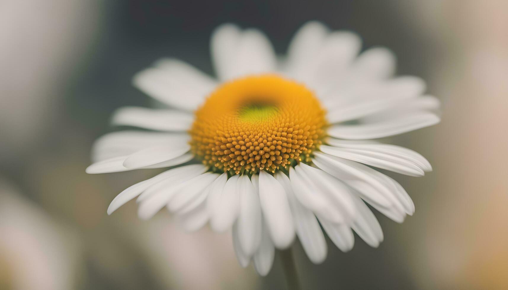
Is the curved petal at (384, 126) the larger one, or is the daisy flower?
the daisy flower
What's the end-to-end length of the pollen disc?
1.7 centimetres
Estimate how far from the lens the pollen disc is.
5.9 centimetres
